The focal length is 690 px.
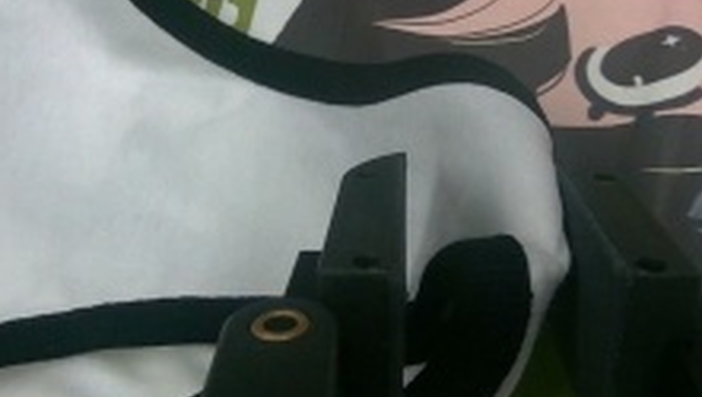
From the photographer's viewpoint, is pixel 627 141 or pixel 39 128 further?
pixel 39 128

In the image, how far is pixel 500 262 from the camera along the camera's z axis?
87mm

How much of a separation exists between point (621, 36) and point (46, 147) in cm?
12.4

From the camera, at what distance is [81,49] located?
0.17 m

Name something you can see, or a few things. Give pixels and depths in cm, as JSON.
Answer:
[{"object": "white shirt", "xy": [103, 169], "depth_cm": 14.8}]

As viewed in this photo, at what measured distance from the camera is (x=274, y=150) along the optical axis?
0.433ft

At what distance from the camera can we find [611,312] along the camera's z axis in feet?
0.24

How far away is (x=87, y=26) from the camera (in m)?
0.17

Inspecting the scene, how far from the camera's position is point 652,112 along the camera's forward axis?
119 mm

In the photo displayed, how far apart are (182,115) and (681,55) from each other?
100 mm

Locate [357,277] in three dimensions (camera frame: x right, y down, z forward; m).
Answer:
(0.001, 0.008, 0.072)

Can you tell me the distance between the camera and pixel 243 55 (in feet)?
0.50

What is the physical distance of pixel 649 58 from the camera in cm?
12.3

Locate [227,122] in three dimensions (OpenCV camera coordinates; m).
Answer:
(-0.025, -0.016, 0.142)

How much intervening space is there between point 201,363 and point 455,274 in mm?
43

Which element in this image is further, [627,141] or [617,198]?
[627,141]

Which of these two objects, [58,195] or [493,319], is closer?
[493,319]

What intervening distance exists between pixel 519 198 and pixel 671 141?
0.146ft
